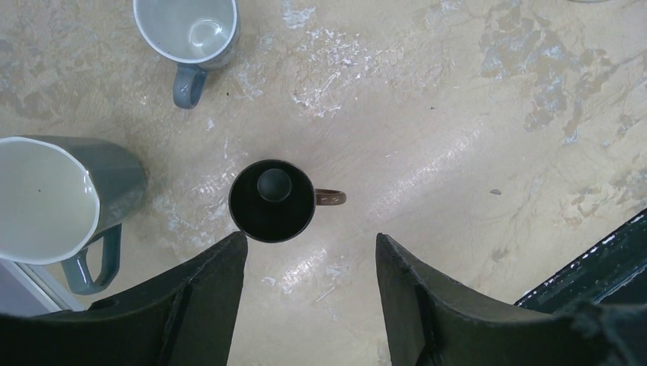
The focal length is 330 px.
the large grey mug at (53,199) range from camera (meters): 0.22
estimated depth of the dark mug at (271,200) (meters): 0.27
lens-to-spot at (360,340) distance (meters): 0.38
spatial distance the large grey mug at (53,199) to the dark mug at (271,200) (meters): 0.15
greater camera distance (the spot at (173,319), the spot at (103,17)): spot at (103,17)
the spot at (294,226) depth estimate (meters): 0.26
